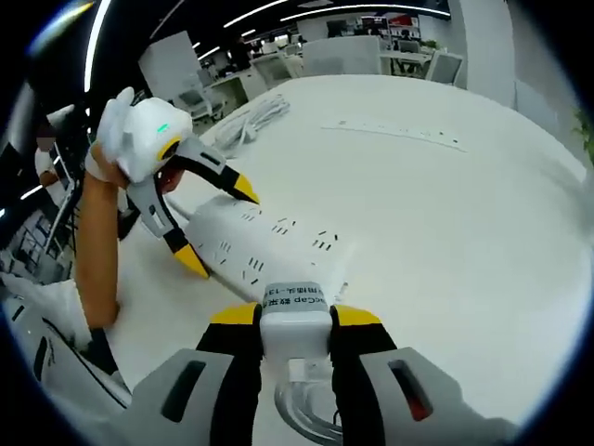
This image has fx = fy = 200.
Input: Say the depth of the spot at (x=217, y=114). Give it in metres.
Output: Roughly 2.432 m from the viewpoint.
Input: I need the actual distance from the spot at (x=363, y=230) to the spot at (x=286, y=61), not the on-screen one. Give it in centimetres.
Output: They're about 179.5 cm apart.
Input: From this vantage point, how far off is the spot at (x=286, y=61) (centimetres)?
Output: The depth is 129.1 cm.
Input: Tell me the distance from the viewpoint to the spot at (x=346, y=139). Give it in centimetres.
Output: Estimated at 31.2 cm.
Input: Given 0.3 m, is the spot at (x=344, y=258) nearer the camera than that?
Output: yep
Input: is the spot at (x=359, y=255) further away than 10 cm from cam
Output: yep
